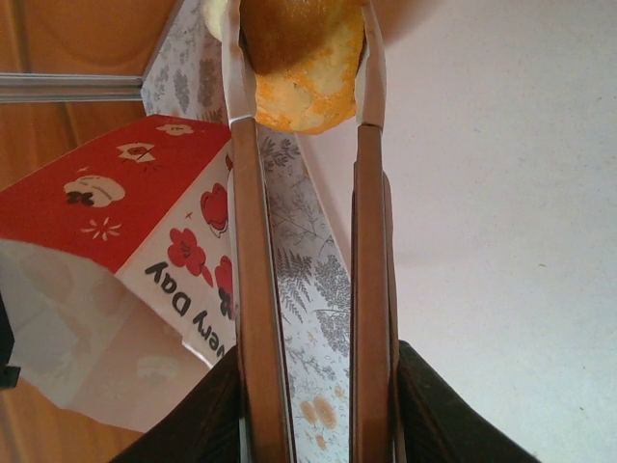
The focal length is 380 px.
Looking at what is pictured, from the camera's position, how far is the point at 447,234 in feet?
0.819

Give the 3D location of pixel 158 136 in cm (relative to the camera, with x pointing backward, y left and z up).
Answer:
(-36.9, 15.0, 9.7)

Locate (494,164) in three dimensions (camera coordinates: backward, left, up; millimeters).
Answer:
(-215, -106, 41)

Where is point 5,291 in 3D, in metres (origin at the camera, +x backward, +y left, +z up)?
(-0.285, 0.234, -0.043)

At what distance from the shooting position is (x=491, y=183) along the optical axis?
219 mm

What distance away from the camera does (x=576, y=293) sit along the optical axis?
19.6 centimetres

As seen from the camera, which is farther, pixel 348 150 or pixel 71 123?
pixel 71 123

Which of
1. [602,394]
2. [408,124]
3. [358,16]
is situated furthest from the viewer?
[408,124]

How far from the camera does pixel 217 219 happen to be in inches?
13.06

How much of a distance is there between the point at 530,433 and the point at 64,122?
842 millimetres

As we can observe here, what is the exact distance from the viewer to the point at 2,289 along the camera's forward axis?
28.4 centimetres

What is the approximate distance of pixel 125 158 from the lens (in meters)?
0.324

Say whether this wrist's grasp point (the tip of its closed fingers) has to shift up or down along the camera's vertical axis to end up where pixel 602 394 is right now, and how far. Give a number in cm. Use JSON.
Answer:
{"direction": "down", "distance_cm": 5.3}

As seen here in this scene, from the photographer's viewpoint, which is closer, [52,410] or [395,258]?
[395,258]

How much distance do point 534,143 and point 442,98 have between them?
6.3 centimetres

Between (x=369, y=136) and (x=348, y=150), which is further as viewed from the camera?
(x=348, y=150)

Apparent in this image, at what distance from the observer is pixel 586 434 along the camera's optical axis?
0.208 m

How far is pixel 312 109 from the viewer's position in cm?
14.2

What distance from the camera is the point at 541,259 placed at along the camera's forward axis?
20.6 centimetres

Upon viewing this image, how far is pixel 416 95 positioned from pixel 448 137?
3.6 centimetres

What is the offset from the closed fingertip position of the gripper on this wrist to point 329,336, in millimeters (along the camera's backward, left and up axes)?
(-299, -18, -74)

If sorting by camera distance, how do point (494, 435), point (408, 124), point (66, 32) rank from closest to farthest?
point (494, 435)
point (408, 124)
point (66, 32)

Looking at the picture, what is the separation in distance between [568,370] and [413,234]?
12.2 centimetres

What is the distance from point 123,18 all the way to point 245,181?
2.075ft

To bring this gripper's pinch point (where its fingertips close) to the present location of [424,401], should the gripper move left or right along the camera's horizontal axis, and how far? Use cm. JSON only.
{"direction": "right", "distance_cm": 1.7}

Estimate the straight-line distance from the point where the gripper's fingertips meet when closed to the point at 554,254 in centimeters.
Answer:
16.8

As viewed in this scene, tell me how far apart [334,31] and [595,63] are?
0.130 m
